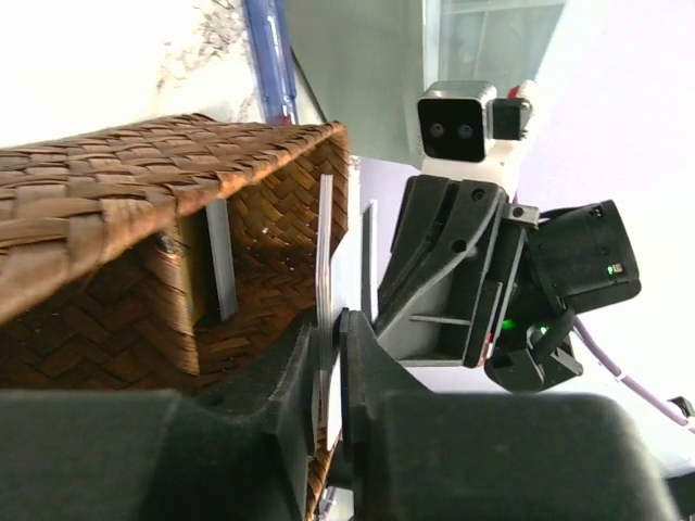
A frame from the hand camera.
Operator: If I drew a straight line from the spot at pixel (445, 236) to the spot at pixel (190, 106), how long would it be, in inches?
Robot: approximately 5.8 in
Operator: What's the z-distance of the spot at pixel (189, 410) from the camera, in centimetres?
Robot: approximately 4.0 cm
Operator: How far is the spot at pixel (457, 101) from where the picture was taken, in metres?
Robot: approximately 0.237 m
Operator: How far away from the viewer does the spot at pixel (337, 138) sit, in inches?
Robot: approximately 8.1 in
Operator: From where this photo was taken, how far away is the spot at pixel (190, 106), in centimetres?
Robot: approximately 21.5 cm
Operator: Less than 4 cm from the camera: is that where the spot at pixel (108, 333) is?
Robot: no
